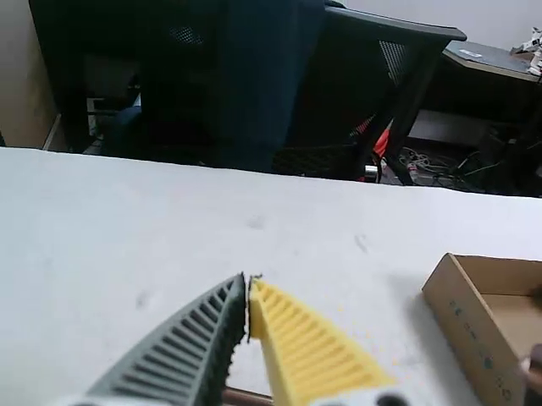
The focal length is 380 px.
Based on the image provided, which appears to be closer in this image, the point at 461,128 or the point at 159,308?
the point at 159,308

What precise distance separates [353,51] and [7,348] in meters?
0.630

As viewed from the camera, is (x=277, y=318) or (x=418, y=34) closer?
(x=277, y=318)

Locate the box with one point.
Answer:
(483,314)

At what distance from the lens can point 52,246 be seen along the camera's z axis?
315mm

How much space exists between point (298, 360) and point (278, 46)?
538 mm

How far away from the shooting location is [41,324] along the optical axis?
257mm

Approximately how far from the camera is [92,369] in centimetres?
24.0

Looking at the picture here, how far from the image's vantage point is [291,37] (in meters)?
0.558

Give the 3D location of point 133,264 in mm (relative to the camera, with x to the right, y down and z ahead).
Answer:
(-115, 48, 316)

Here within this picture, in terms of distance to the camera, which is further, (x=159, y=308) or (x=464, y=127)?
(x=464, y=127)

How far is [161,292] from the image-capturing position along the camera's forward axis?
0.298m

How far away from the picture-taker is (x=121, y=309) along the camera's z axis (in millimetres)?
278

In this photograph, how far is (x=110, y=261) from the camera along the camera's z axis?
314mm

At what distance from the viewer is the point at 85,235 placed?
33.2cm

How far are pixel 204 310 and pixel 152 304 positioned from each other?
205 mm

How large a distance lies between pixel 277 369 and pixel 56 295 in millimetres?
245

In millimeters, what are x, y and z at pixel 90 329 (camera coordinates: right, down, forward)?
(-124, 84, 260)
